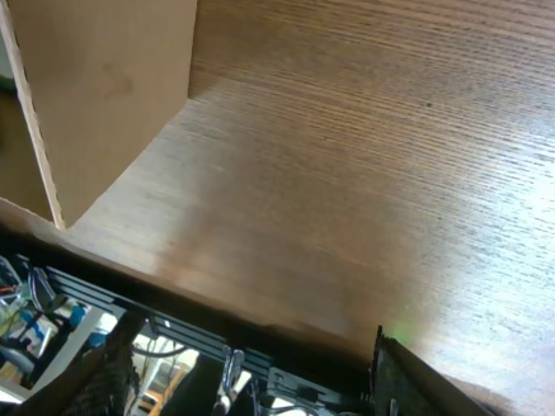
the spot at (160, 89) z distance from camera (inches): 7
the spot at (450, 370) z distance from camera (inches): 12
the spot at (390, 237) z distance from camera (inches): 9
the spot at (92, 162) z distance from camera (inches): 6
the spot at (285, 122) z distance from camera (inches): 8
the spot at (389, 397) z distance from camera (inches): 3
